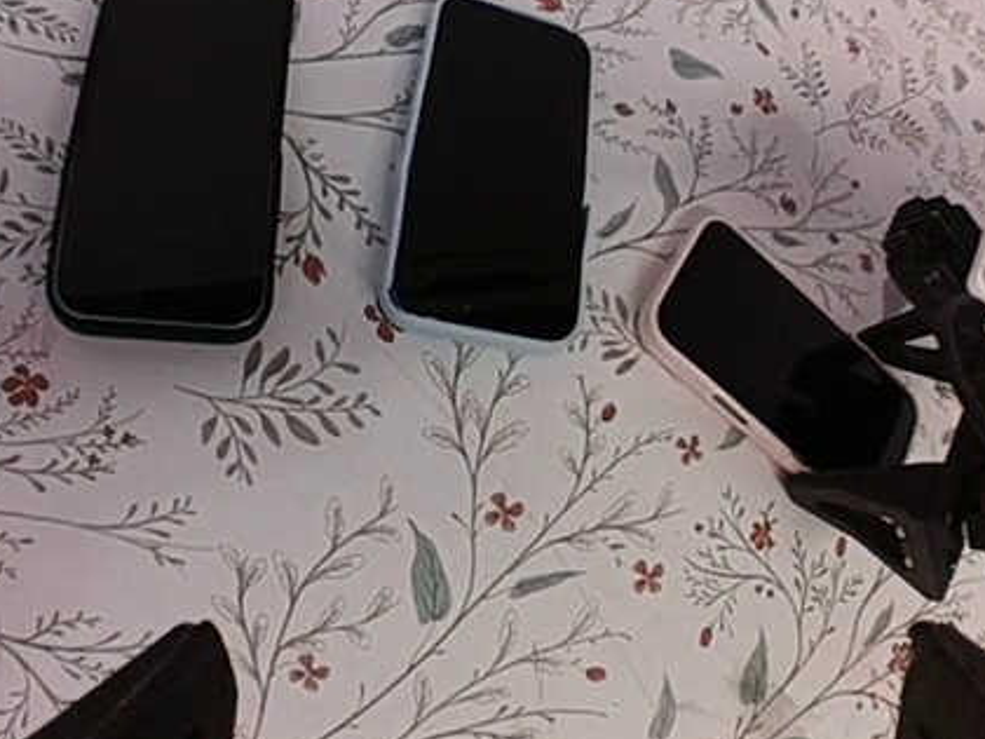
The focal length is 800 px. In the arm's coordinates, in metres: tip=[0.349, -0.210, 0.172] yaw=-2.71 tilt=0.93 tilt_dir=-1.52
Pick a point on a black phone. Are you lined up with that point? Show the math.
Black phone: at (737, 331)
Where the gripper would land if lowered straight down: (330, 621)
Error right in the picture ≈ 0.159 m
Error up in the picture ≈ 0.117 m
Picture right, in the arm's axes = (cos(yaw), sin(yaw)) = (cos(-2.71), sin(-2.71)) = (-0.908, -0.418)
Picture up, in the arm's axes = (-sin(yaw), cos(yaw)) = (0.418, -0.908)
Move = error right * picture right + error up * picture up = 0.159 * (-0.908, -0.418) + 0.117 * (0.418, -0.908) = (-0.095, -0.173) m
Goal = tip + move = (0.349, -0.210) + (-0.095, -0.173) = (0.254, -0.383) m
Length of the move = sqrt((-0.095)^2 + (-0.173)^2) = 0.197 m
Lined up (within 0.02 m)? 0.197 >= 0.02, so no
